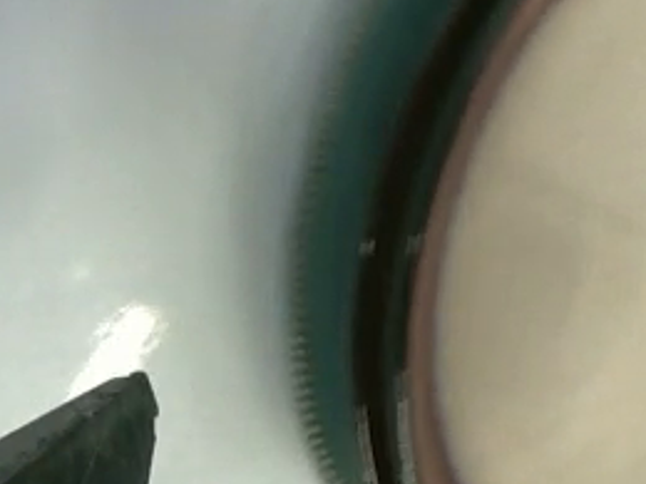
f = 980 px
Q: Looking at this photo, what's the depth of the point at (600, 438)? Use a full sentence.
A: The point at (600, 438) has a depth from the camera of 221mm.
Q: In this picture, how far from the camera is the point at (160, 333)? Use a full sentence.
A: From the lens, the point at (160, 333) is about 203mm away.
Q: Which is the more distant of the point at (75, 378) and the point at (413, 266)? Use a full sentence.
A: Comparing the point at (413, 266) and the point at (75, 378), the more distant object is the point at (75, 378).
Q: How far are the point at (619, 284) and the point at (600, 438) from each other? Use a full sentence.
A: The actual distance between the point at (619, 284) and the point at (600, 438) is close to 37mm.
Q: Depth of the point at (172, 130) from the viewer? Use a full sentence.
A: From the viewpoint of this photo, the point at (172, 130) is 193mm away.
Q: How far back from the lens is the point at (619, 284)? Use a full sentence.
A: The range from the camera to the point at (619, 284) is 218mm.
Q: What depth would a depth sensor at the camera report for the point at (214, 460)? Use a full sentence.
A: In this image, the depth of the point at (214, 460) is roughly 215mm.
